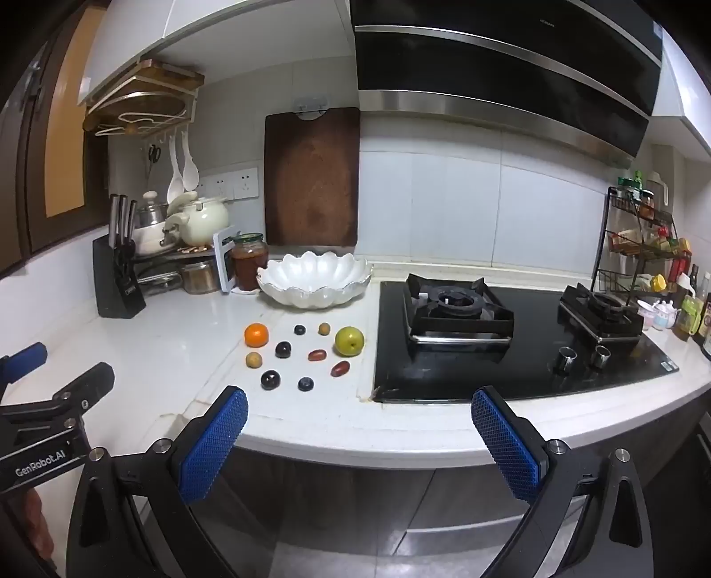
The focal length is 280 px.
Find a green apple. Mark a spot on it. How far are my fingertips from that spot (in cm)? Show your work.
Where the fingertips would meet: at (361, 380), depth ≈ 12.9 cm
Green apple: at (349, 338), depth ≈ 43.2 cm
Ahead = object depth - fingertip depth = 43.2 - 12.9 = 30.3 cm
Right of the fingertips ≈ -1.6 cm
Down from the fingertips ≈ 1.5 cm
Distance = sqrt(ahead^2 + right^2 + down^2) = sqrt(30.3^2 + (-1.6)^2 + 1.5^2) = 30.4 cm
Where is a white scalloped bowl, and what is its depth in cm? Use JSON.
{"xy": [307, 282], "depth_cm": 73.6}
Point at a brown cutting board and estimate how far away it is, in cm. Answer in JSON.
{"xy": [309, 157], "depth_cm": 65.3}
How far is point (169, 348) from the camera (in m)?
0.447
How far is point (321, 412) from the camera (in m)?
0.337
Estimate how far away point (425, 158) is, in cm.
65.1
